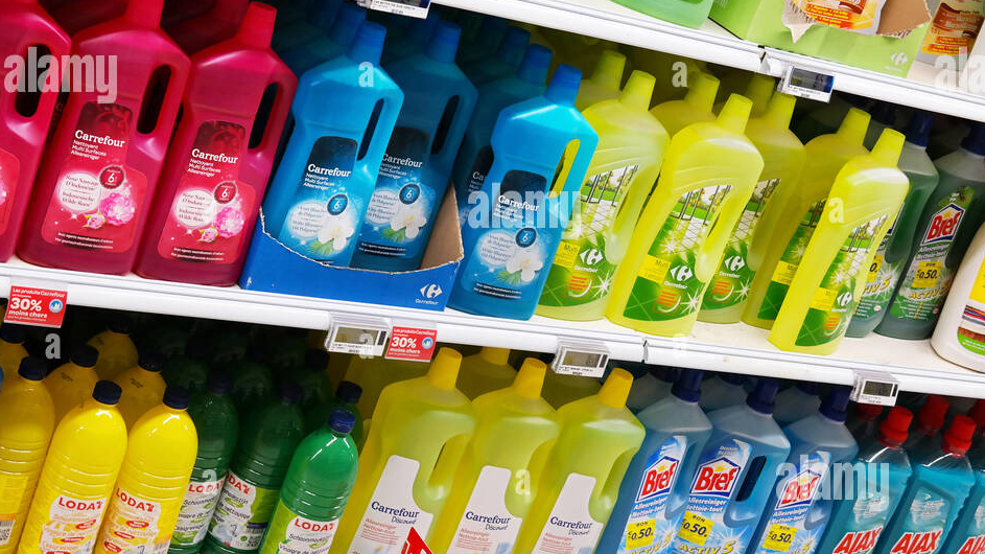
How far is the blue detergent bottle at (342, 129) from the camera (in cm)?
194.7
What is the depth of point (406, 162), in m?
2.078
